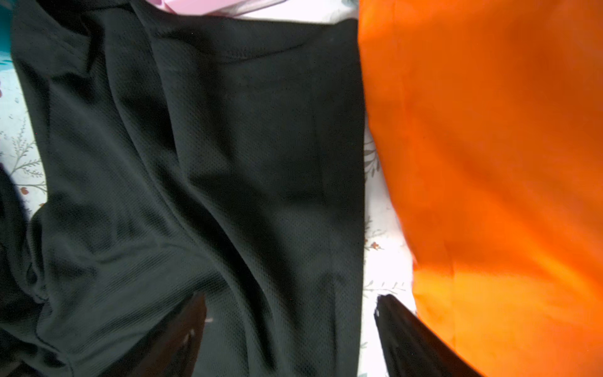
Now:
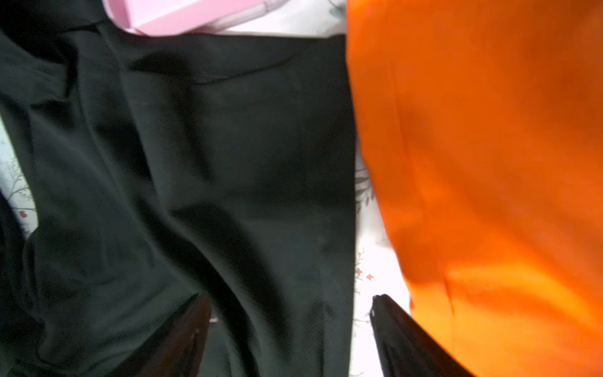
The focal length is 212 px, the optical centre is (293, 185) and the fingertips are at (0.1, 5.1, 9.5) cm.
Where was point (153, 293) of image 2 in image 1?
[164, 270]
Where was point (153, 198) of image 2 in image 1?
[175, 167]
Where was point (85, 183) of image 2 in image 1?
[101, 157]
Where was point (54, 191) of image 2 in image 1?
[67, 165]
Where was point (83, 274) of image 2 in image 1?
[90, 251]
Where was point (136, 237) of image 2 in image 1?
[150, 211]
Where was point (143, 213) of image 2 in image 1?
[165, 182]
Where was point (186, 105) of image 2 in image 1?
[209, 81]
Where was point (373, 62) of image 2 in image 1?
[382, 45]
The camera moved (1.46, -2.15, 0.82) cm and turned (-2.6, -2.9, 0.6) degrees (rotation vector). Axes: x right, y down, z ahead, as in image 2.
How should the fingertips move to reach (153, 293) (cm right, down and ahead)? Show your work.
In image 1: (164, 270)
Lens distortion: small
Corrected for the turn = (164, 270) rotated by (2.6, 2.9, -0.6) degrees = (181, 258)
Shift in y = 258 - 293 = -35 px
Pixels from centre = 258 - 185 = 73 px
Depth = (focal length * move down - pixels from centre * move ahead) / shift = (212 * (-2.15) - 73 * 0.82) / (-35) = (-455.8 - 59.86) / (-35) = -515.66 / (-35) = 14.7 cm
Right of the camera: about -9.7 cm
Down from the camera: about 7.0 cm
From the fingertips = (right, down, depth) - fingertips = (-9.7, 7.0, 14.7) - (0.1, 5.1, 9.5) = (-9.8, 1.9, 5.2) cm
Would closing now pinch that exact spot? no
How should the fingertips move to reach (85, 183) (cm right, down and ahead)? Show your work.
In image 1: (101, 157)
Lens distortion: small
Corrected for the turn = (101, 157) rotated by (2.6, 2.9, -0.6) degrees = (118, 150)
Shift in x = 118 - 85 = 33 px
Pixels from centre = 118 - 293 = -175 px
Depth = (focal length * move right - pixels from centre * move ahead) / shift = (212 * 1.46 - (-175) * 0.82) / 33 = (309.52 - (-143.5)) / 33 = 453.02 / 33 = 13.7 cm
Right of the camera = (x - centre x) * depth / focal length = (85 - 293) * 13.7 / 212 = -13.4 cm
Down from the camera = (y - centre y) * depth / focal length = (183 - 185) * 13.7 / 212 = -0.1 cm
From the fingertips = (right, down, depth) - fingertips = (-13.4, -0.1, 13.7) - (0.1, 5.1, 9.5) = (-13.5, -5.2, 4.2) cm
Would closing now pinch that exact spot? no
